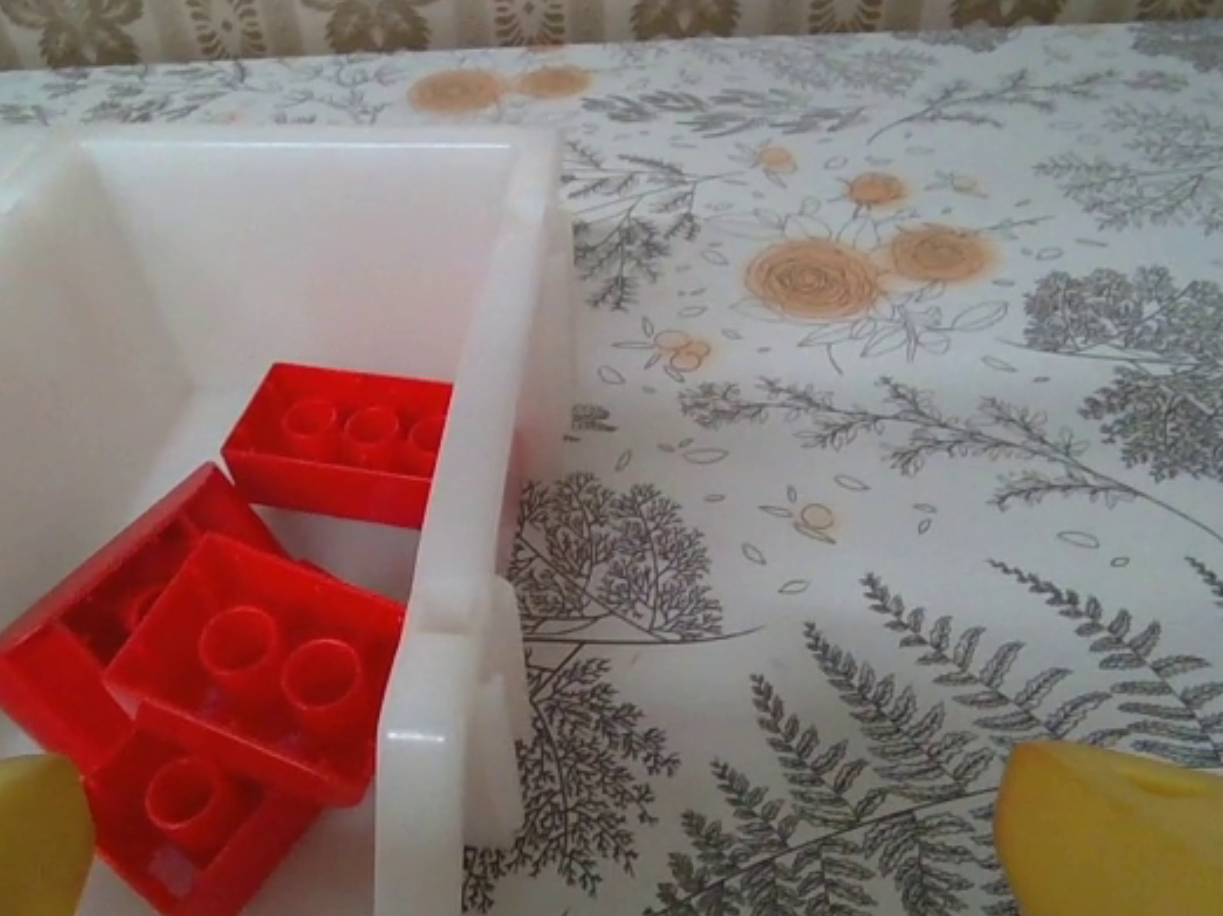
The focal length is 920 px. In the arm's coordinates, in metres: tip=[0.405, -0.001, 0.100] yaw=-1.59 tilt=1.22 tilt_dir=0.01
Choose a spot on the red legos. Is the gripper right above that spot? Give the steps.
Red legos: at (244, 659)
Where the gripper would land: below the image
Offset right in the image ≈ -0.053 m
Offset up in the image ≈ 0.044 m
Image right, in the arm's axes = (cos(yaw), sin(yaw)) = (cos(-1.59), sin(-1.59)) = (-0.019, -1.000)
Image up, in the arm's axes = (-sin(yaw), cos(yaw)) = (1.000, -0.019)
Move = offset right · image right + offset up · image up = -0.053 · (-0.019, -1.000) + 0.044 · (1.000, -0.019) = (0.045, 0.052) m
New position = tip + move = (0.405, -0.001) + (0.045, 0.052) = (0.450, 0.051) m
Length of the move = √(0.045² + 0.052²) = 0.069 m
Lined up (within 0.02 m)? 0.069 ≥ 0.02, so no
